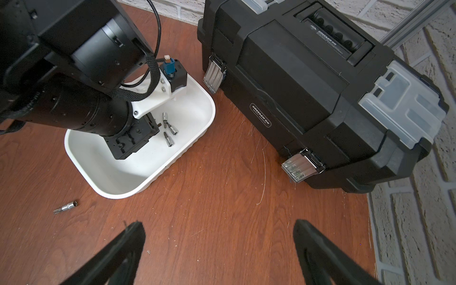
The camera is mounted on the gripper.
Find the offset of the black toolbox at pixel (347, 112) from the fingertip point, expressed in the gripper frame.
A) left 16.7 centimetres, then down 2.4 centimetres, then forward 14.4 centimetres B) left 16.7 centimetres, then up 2.4 centimetres, then forward 14.4 centimetres C) right 16.7 centimetres, then up 2.4 centimetres, then forward 14.4 centimetres D) right 16.7 centimetres, then down 2.4 centimetres, then forward 14.4 centimetres
Answer:
C) right 16.7 centimetres, then up 2.4 centimetres, then forward 14.4 centimetres
